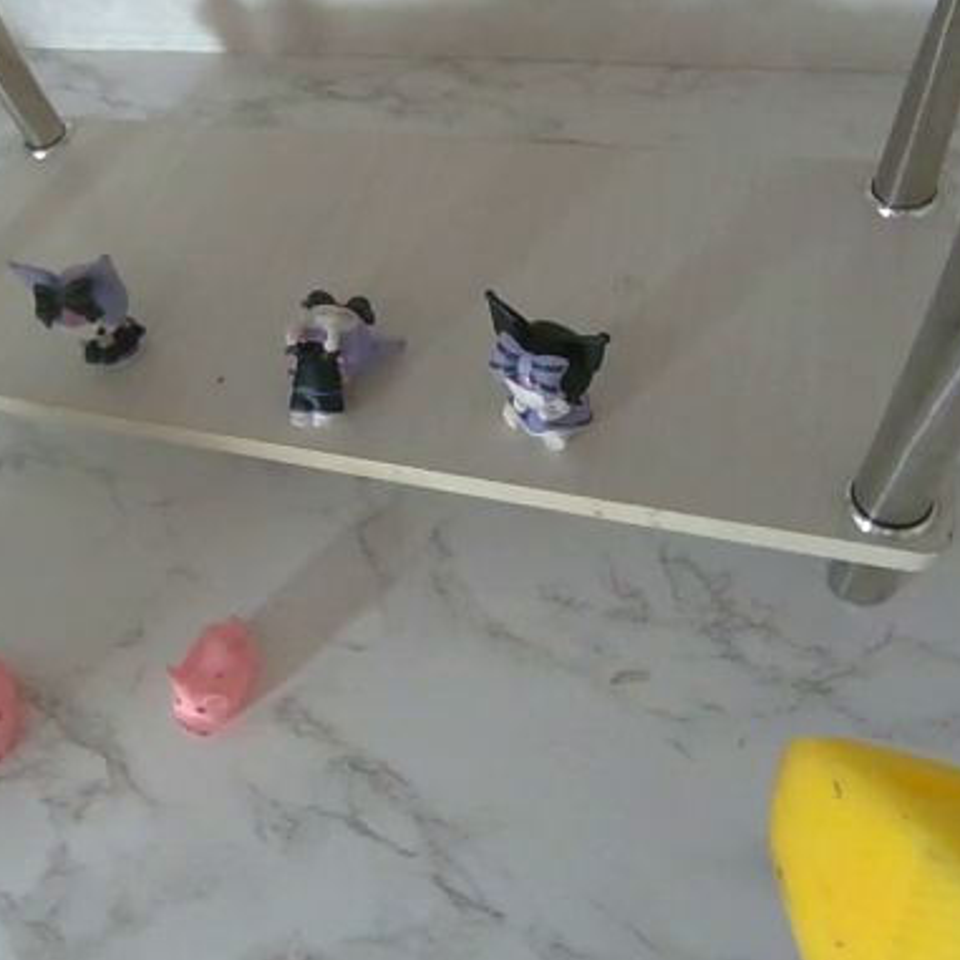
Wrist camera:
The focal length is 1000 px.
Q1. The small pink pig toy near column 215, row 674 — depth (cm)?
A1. about 41.9 cm

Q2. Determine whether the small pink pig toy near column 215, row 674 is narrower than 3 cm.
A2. no

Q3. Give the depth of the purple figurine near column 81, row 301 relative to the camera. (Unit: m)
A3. about 0.431 m

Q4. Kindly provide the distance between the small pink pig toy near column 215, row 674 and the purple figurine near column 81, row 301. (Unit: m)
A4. about 0.170 m

